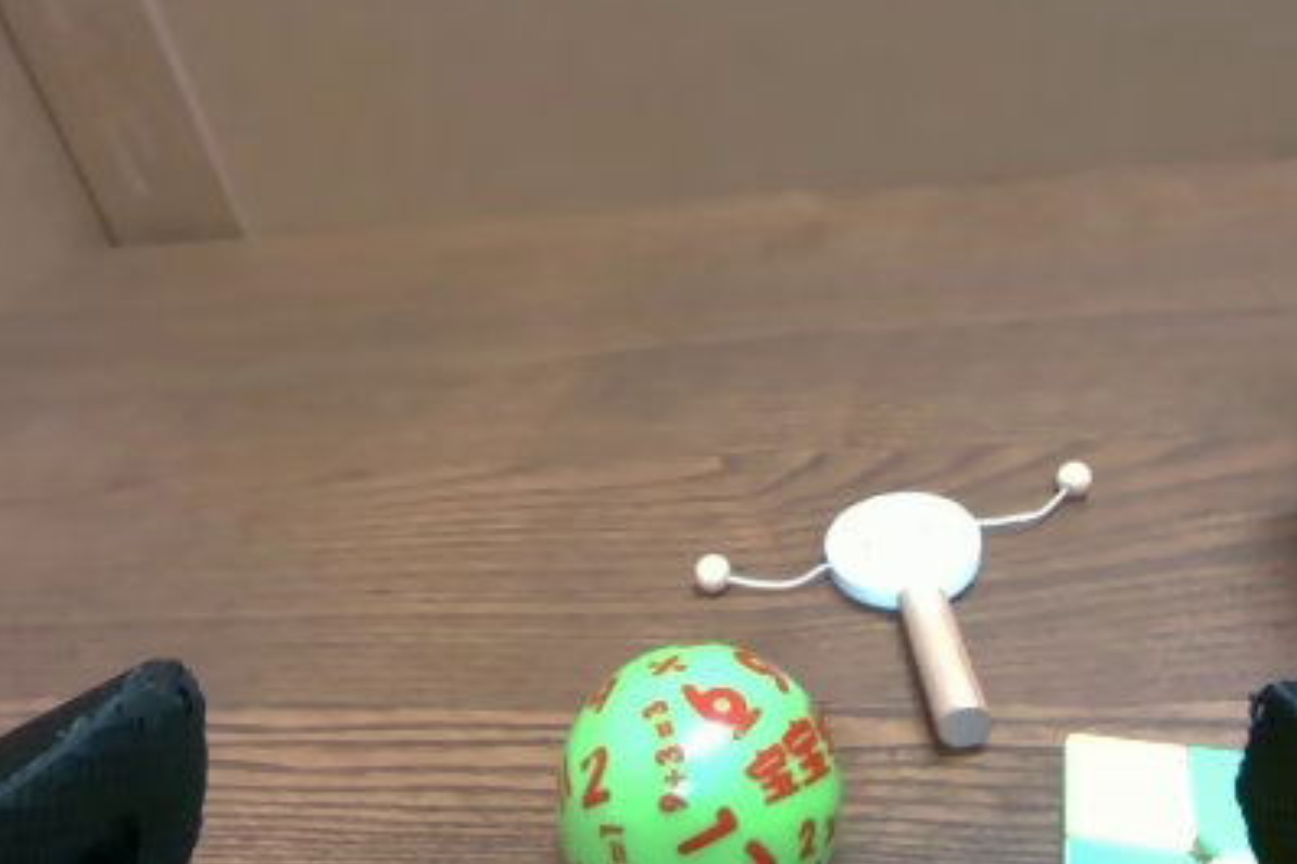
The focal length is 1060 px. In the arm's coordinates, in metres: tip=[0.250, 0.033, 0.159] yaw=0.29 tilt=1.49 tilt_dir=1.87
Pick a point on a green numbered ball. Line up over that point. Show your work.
Green numbered ball: at (699, 790)
Going straight down, the gripper lands: below the picture
Gap right in the picture ≈ -0.020 m
Gap up in the picture ≈ 0.075 m
Picture right, in the arm's axes = (cos(yaw), sin(yaw)) = (cos(0.29), sin(0.29)) = (0.958, 0.286)
Picture up, in the arm's axes = (-sin(yaw), cos(yaw)) = (-0.286, 0.958)
Move = gap right × picture right + gap up × picture up = -0.020 × (0.958, 0.286) + 0.075 × (-0.286, 0.958) = (-0.041, 0.066) m
Goal = tip + move = (0.250, 0.033) + (-0.041, 0.066) = (0.209, 0.099) m
Length of the move = √((-0.041)² + 0.066²) = 0.078 m
Lined up already (within 0.02 m)? 0.078 ≥ 0.02, so no
